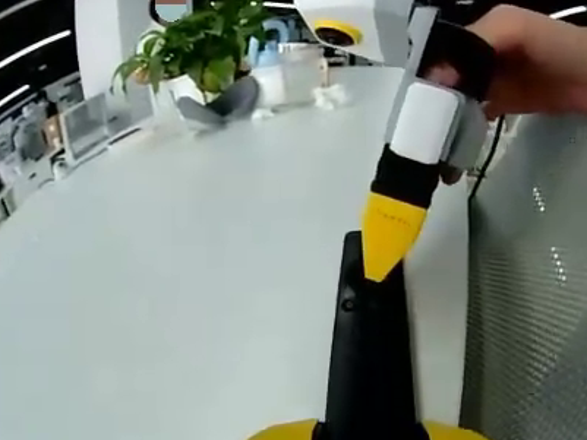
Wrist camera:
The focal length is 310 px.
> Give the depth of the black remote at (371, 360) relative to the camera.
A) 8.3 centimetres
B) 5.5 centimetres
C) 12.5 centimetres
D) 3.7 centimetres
C
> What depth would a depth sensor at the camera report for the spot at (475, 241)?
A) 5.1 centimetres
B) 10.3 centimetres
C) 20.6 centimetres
C
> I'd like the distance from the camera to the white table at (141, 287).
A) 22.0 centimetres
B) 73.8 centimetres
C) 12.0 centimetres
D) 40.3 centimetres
A
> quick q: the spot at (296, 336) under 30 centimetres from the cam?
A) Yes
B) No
A
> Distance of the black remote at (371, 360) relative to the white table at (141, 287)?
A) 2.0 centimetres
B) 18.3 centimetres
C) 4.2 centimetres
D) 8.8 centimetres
B
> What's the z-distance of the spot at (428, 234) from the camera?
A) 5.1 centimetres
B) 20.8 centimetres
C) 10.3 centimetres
B
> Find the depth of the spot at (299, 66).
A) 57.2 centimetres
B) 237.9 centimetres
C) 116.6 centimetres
A
